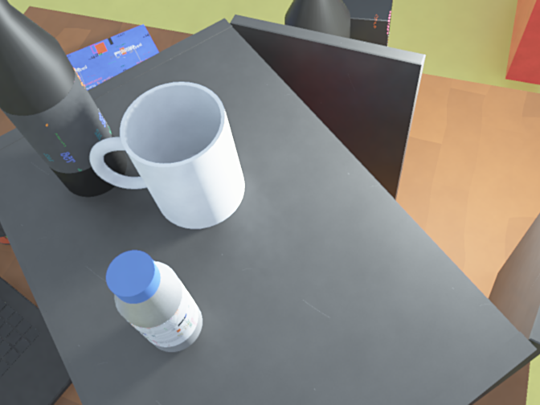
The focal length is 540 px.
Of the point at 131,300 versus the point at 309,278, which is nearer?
the point at 131,300

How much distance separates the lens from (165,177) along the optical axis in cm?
38.7

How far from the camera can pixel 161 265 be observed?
35.3 cm

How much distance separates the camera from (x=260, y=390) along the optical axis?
385 mm

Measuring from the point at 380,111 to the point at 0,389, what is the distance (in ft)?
2.03

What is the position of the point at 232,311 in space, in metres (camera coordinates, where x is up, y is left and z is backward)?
(-0.084, 0.029, -0.416)

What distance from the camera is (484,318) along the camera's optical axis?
15.48 inches

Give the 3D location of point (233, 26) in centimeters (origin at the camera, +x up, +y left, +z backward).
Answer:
(19.0, 3.9, -58.0)

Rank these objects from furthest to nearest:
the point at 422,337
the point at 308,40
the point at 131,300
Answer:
the point at 308,40 > the point at 422,337 > the point at 131,300

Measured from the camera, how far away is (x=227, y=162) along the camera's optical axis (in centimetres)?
40.9

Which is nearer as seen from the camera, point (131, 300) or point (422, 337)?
point (131, 300)

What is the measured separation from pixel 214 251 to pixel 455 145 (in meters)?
0.56

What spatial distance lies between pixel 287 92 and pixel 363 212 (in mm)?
150

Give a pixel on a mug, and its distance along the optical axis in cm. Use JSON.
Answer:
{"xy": [173, 138], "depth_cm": 46.2}

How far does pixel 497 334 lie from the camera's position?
38.7cm

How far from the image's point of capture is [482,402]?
67.3 cm

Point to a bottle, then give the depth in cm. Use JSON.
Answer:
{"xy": [153, 300], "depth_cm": 33.5}

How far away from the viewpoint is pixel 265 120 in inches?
19.92

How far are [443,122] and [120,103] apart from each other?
565 mm
